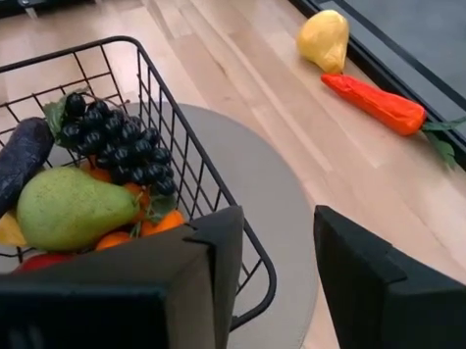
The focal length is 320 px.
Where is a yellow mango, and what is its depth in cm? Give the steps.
Position in the image: (324, 33)
Endpoints: (298, 36), (346, 43)
Size in pixels = sqrt((346 - 298)^2 + (43 - 36)^2) = 49 px
Real size ≈ 7.2 cm
Depth = focal length * real size / size in pixels = 320 * 7.2 / 49 = 47.0 cm
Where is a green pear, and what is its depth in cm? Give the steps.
Position in the image: (73, 207)
Endpoints: (77, 169), (77, 249)
Size in pixels = 249 - 169 = 80 px
Real size ≈ 7.1 cm
Depth = focal length * real size / size in pixels = 320 * 7.1 / 80 = 28.4 cm
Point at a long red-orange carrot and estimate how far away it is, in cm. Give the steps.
Position in the image: (397, 112)
Endpoints: (322, 75), (421, 125)
Size in pixels = sqrt((421 - 322)^2 + (125 - 75)^2) = 111 px
Real size ≈ 15.2 cm
Depth = focal length * real size / size in pixels = 320 * 15.2 / 111 = 43.8 cm
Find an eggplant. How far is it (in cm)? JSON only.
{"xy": [23, 156], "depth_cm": 28.1}
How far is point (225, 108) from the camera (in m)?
0.443
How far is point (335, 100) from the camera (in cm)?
46.0
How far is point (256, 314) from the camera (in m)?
0.189
